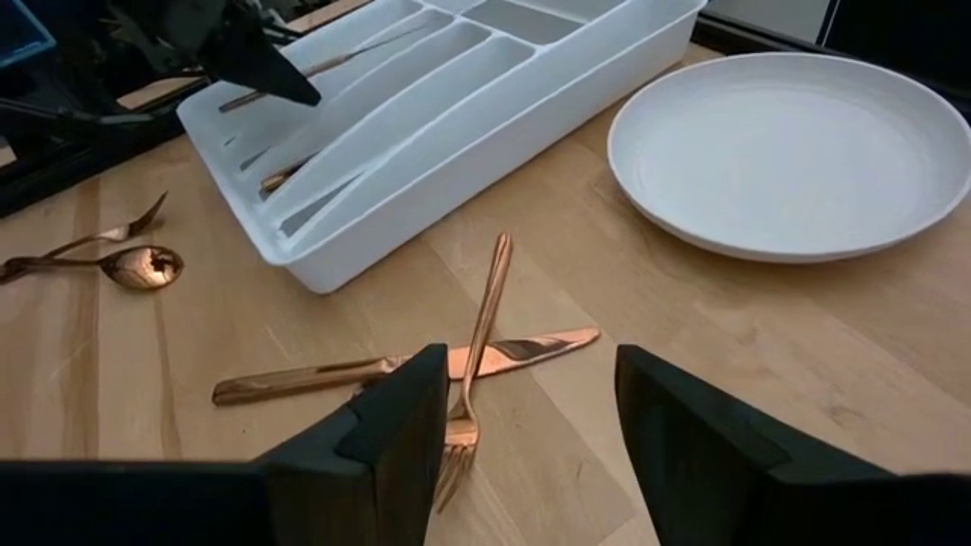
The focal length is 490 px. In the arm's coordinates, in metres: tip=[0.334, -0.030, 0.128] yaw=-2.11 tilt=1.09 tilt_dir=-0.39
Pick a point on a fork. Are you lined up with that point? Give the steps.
Fork: pixel (463, 419)
Going straight down, the gripper lands at: (601, 523)
Error right in the image ≈ -0.063 m
Error up in the image ≈ 0.053 m
Image right, in the arm's axes = (cos(yaw), sin(yaw)) = (cos(-2.11), sin(-2.11)) = (-0.513, -0.858)
Image up, in the arm's axes = (-sin(yaw), cos(yaw)) = (0.858, -0.513)
Move = error right × image right + error up × image up = -0.063 × (-0.513, -0.858) + 0.053 × (0.858, -0.513) = (0.078, 0.027) m
Target = tip + move = (0.334, -0.030) + (0.078, 0.027) = (0.412, -0.003) m
Length of the move = √(0.078² + 0.027²) = 0.083 m
Lined up (within 0.02 m)? 0.083 ≥ 0.02, so no
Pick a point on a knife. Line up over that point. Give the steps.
Knife: pixel (510, 354)
Going straight down, the gripper lands at: (601, 523)
Error right in the image ≈ -0.038 m
Error up in the image ≈ 0.088 m
Image right, in the arm's axes = (cos(yaw), sin(yaw)) = (cos(-2.11), sin(-2.11)) = (-0.513, -0.858)
Image up, in the arm's axes = (-sin(yaw), cos(yaw)) = (0.858, -0.513)
Move = error right × image right + error up × image up = -0.038 × (-0.513, -0.858) + 0.088 × (0.858, -0.513) = (0.095, -0.013) m
Target = tip + move = (0.334, -0.030) + (0.095, -0.013) = (0.429, -0.043) m
Length of the move = √(0.095² + (-0.013)²) = 0.096 m
Lined up before the move (within 0.02 m)? 0.096 ≥ 0.02, so no
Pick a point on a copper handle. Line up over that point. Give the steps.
Copper handle: pixel (264, 385)
Going straight down, the gripper lands at: (601, 523)
Error right in the image ≈ -0.185 m
Error up in the image ≈ 0.084 m
Image right, in the arm's axes = (cos(yaw), sin(yaw)) = (cos(-2.11), sin(-2.11)) = (-0.513, -0.858)
Image up, in the arm's axes = (-sin(yaw), cos(yaw)) = (0.858, -0.513)
Move = error right × image right + error up × image up = -0.185 × (-0.513, -0.858) + 0.084 × (0.858, -0.513) = (0.167, 0.116) m
Target = tip + move = (0.334, -0.030) + (0.167, 0.116) = (0.501, 0.086) m
Length of the move = √(0.167² + 0.116²) = 0.203 m
Lined up before the move (within 0.02 m)? 0.203 ≥ 0.02, so no
